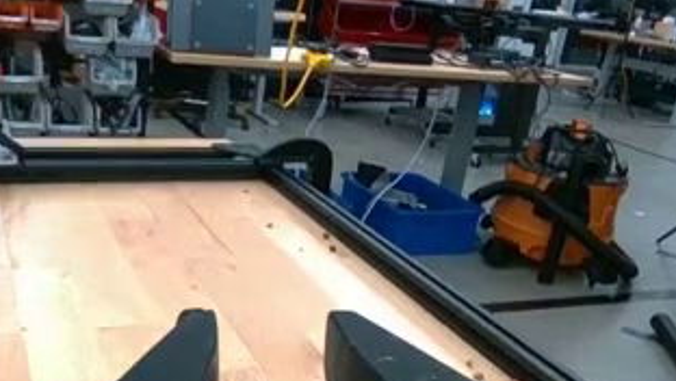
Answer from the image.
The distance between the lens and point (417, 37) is 16 feet.
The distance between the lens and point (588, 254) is 10 feet.
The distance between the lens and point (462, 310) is 2 feet.
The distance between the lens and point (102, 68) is 7 feet.
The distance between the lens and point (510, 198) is 10 feet.
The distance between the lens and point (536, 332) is 8 feet.
